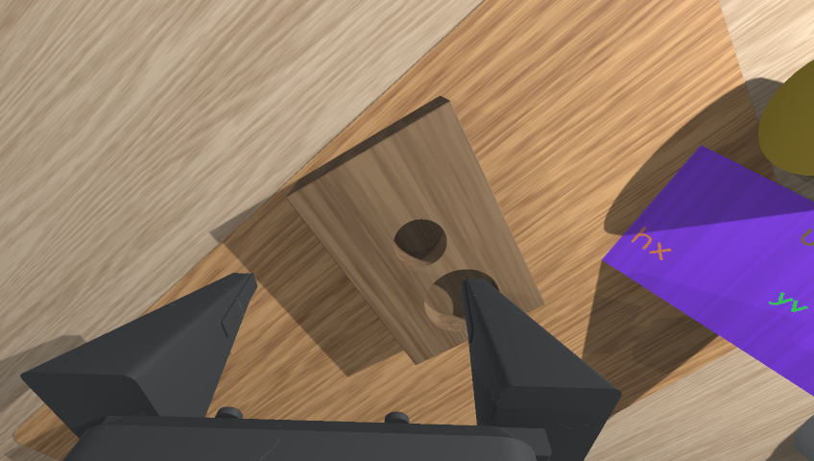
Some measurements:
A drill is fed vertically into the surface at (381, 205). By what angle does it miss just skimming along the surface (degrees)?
90

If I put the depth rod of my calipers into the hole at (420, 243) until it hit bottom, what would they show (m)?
0.016

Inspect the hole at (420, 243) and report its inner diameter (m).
0.026

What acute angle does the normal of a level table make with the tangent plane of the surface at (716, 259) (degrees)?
57

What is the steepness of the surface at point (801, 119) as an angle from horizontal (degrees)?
90

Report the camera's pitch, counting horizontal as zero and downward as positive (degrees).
64

